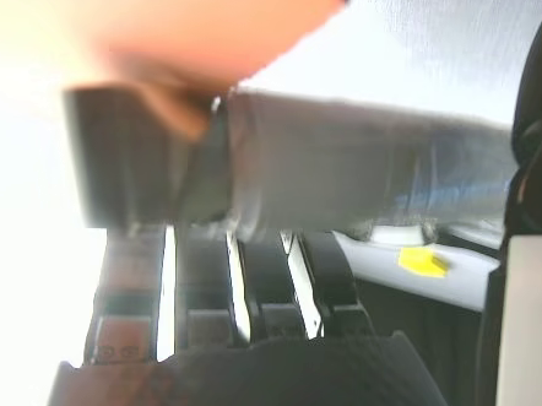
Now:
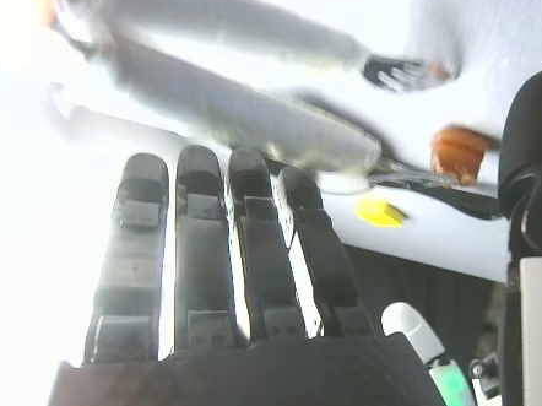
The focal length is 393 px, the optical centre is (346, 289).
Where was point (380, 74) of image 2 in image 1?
hidden
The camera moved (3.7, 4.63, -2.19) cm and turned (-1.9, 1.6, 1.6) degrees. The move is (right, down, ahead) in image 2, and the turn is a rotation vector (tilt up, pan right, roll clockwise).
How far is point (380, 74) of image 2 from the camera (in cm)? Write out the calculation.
Match in image 1: hidden, so can't triangulate
Depth ≈ 25.0 cm
